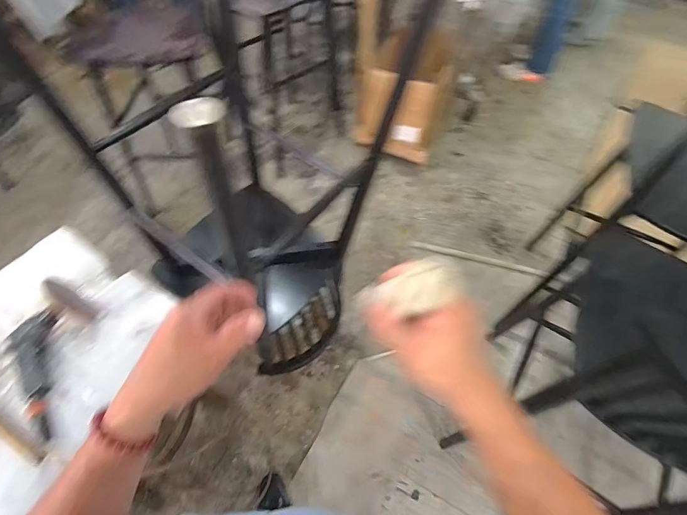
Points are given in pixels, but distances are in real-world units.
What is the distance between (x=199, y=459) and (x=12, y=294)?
0.736 meters

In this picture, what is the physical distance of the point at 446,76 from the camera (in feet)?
5.605

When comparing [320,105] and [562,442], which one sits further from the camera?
[320,105]

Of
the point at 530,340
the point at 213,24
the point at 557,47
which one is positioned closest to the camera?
the point at 530,340

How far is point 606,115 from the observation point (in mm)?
2162

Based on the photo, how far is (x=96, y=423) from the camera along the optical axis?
0.316 meters

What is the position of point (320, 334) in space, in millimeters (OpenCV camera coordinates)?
(-71, 235, 1170)

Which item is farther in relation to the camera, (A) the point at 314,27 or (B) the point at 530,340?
(A) the point at 314,27

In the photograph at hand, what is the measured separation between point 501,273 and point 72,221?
189.7cm

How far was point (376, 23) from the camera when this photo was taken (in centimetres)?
167.3

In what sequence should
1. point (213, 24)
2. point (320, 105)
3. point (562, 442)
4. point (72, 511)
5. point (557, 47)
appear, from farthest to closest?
point (557, 47) → point (320, 105) → point (213, 24) → point (562, 442) → point (72, 511)

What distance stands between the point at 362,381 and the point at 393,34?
1465 millimetres

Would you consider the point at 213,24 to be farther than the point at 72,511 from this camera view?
Yes

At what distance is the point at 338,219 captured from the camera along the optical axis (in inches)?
42.81

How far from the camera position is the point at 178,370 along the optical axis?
12.16 inches

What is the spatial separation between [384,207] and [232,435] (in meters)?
1.139

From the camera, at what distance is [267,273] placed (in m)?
1.033

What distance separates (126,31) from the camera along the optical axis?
136.2cm

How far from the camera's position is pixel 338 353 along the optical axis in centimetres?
144.7

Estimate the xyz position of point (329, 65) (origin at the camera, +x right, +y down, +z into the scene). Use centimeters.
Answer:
(-7.4, -97.5, 196.3)

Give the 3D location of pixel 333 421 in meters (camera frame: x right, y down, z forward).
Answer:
(-0.035, 0.568, 1.331)

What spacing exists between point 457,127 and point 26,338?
202.8cm

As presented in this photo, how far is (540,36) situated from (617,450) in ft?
7.039
